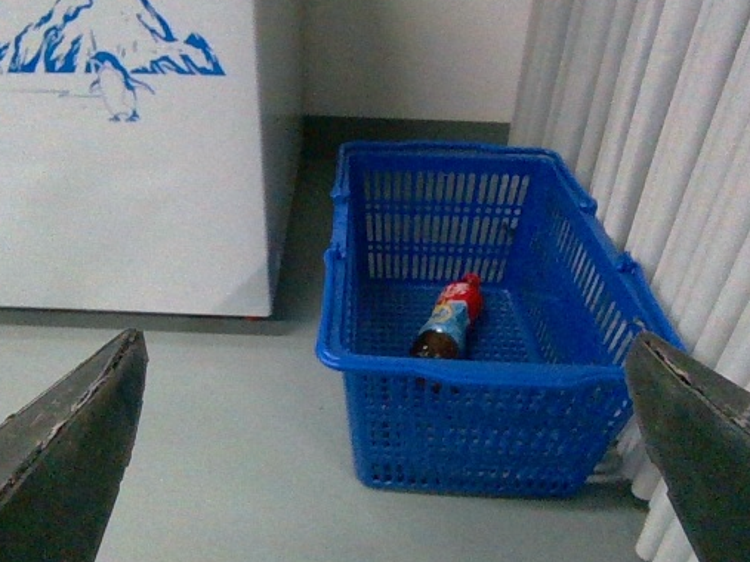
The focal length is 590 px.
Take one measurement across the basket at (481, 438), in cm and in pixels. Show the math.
Physical size ≈ 32.4 cm
Edge pixels: (323, 307), (678, 336)
Apparent size = √((678 − 323)² + (336 − 307)²) = 356 px
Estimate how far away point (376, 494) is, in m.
0.674
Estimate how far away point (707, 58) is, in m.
0.489
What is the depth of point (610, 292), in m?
0.618
